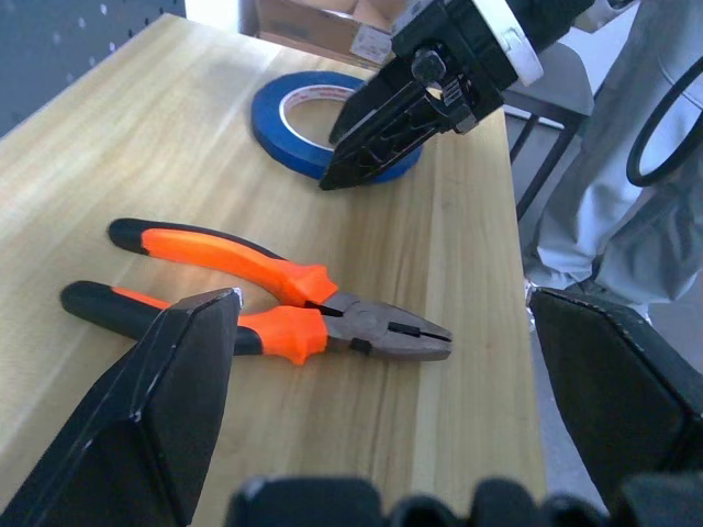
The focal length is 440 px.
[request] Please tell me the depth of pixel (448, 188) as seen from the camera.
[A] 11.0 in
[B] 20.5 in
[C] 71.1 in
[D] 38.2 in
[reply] A
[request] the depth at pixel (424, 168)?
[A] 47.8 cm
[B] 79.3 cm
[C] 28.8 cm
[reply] C
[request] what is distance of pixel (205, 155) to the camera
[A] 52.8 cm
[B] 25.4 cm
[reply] B
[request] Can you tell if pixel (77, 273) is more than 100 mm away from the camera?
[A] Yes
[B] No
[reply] A
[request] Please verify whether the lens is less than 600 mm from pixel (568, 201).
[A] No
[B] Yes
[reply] A
